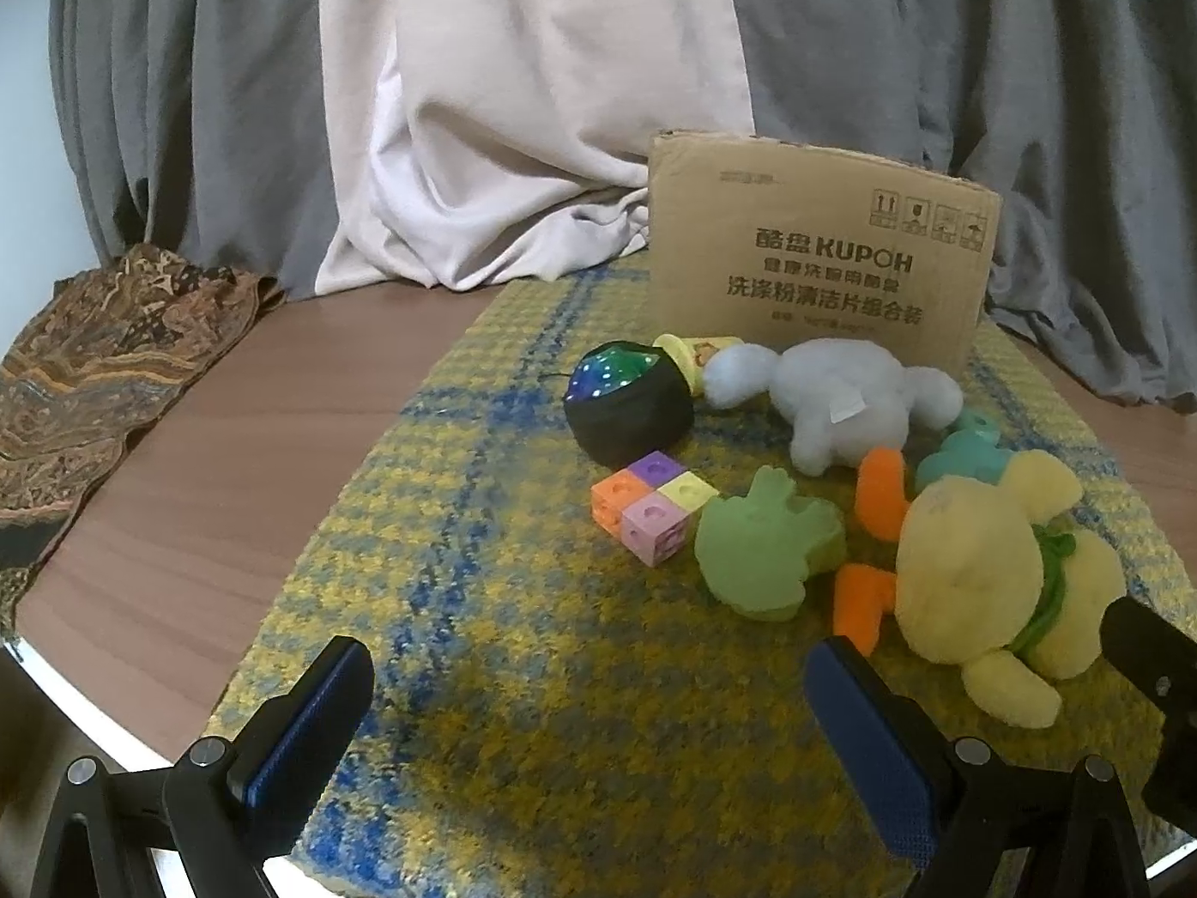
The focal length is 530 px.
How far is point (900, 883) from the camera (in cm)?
10.6
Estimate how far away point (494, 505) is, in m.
0.246
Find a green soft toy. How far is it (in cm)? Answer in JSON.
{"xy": [768, 543], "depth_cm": 18.0}
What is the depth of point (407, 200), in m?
0.426
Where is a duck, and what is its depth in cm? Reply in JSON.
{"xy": [991, 578], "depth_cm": 13.7}
